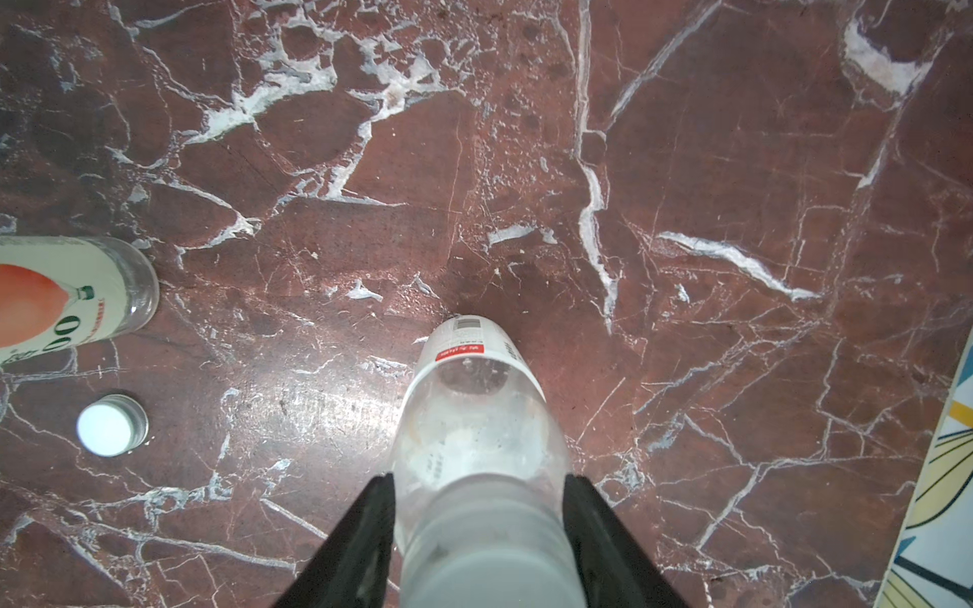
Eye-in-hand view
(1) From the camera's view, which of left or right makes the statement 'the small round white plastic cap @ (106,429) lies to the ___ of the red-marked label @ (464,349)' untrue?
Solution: right
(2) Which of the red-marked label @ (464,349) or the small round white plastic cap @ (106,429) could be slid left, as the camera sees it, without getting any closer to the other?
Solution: the small round white plastic cap
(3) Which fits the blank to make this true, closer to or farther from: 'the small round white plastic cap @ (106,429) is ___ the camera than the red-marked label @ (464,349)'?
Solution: farther from
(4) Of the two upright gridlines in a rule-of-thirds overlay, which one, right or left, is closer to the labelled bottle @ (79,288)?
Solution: left
